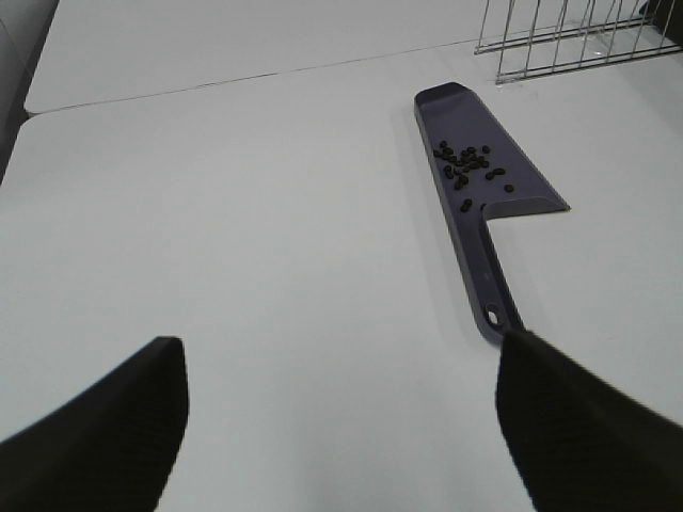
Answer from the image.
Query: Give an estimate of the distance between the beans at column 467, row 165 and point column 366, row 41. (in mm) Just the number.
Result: 261
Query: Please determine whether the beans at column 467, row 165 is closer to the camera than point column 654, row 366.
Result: nope
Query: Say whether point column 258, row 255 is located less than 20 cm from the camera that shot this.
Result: nope
